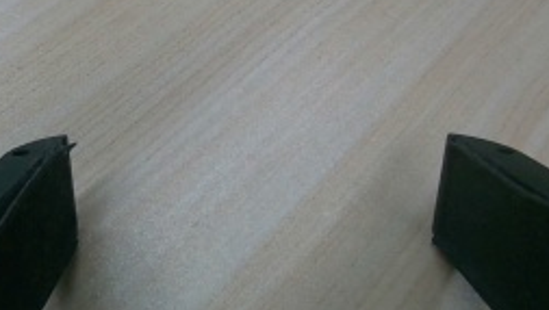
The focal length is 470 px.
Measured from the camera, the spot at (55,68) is 11.8 centimetres away.
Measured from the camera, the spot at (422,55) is 13.3 centimetres away.
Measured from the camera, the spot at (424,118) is 12.4 centimetres away.
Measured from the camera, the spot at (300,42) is 13.0 centimetres away.
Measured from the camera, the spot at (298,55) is 12.8 centimetres away.
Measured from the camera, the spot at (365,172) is 11.5 centimetres away.
